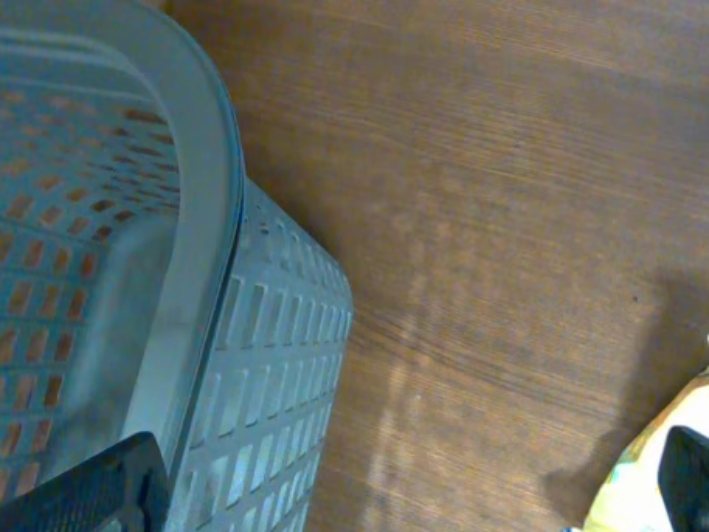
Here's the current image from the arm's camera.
Q: how far do the fingers have to go forward to get to the grey perforated plastic basket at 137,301
I need it in centimetres. Number only.
A: 31.1
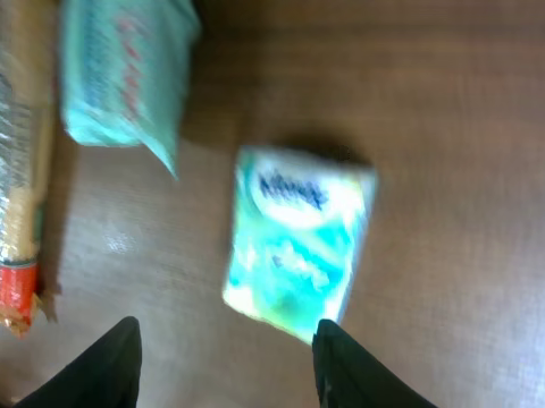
Q: how far do the fingers have to go forward to get to the teal packet at 303,200
I need it in centimetres. Number only.
A: 5.9
